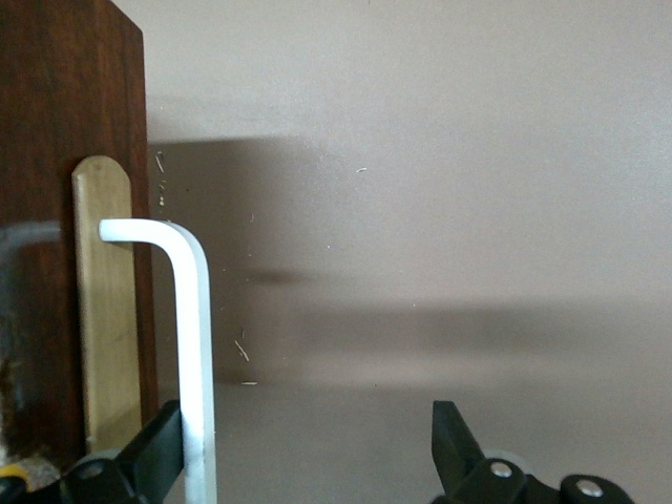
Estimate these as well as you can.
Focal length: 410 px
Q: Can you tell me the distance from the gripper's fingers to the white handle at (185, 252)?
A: 0.081 metres
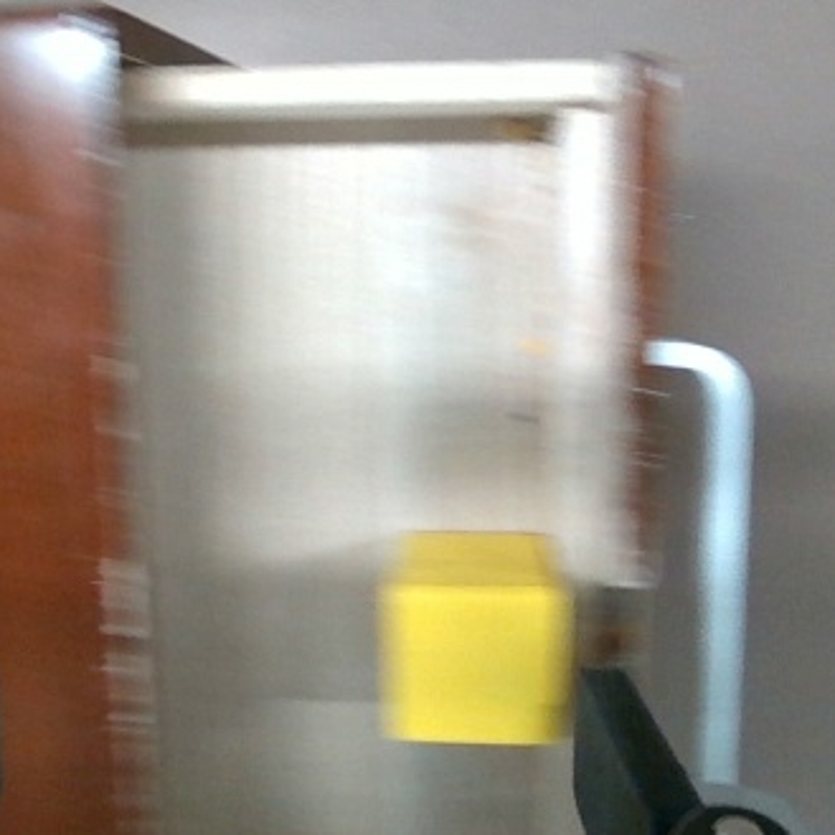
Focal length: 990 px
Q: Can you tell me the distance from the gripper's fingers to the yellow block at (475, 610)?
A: 0.110 metres
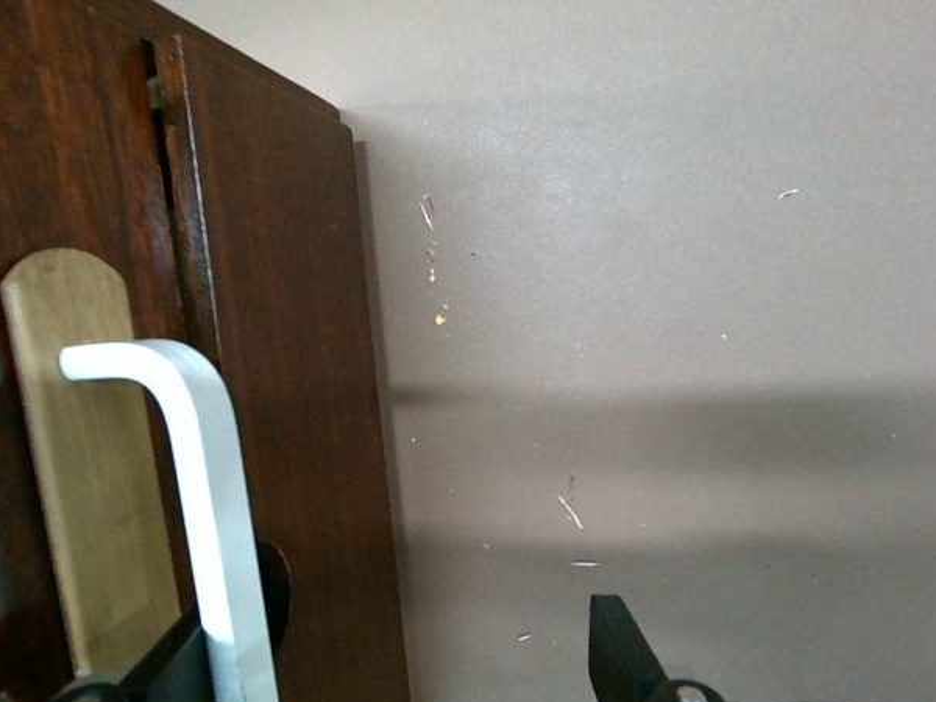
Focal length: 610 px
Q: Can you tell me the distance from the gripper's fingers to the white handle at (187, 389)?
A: 0.086 metres
